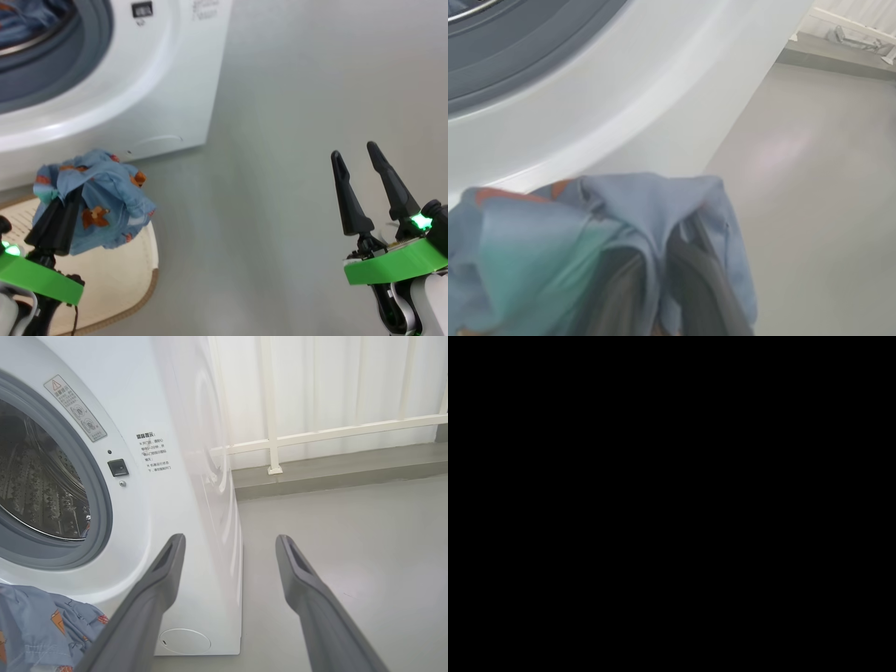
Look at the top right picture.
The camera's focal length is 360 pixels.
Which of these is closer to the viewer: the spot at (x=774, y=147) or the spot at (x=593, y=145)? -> spot at (x=593, y=145)
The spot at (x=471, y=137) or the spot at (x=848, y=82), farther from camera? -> spot at (x=848, y=82)
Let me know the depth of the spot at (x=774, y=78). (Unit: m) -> 1.440
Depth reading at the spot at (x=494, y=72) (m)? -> 0.207
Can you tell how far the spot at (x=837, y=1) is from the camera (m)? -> 1.686
